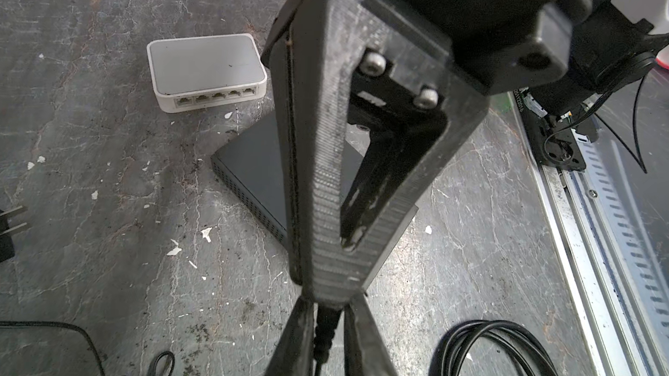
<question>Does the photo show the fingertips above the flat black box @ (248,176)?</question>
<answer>no</answer>
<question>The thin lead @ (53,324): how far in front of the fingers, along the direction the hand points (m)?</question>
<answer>0.057 meters</answer>
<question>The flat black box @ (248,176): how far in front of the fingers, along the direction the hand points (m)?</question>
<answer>0.141 meters</answer>
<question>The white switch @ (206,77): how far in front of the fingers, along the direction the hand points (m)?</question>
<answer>0.217 meters</answer>
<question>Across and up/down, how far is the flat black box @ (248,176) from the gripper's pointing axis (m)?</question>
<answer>left by 0.064 meters, then down by 0.037 meters</answer>
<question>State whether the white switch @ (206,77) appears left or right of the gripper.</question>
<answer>left</answer>
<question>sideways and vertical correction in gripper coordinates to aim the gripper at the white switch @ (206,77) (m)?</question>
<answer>left by 0.115 meters, then up by 0.021 meters</answer>
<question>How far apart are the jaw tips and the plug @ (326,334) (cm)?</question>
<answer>1.6 centimeters</answer>
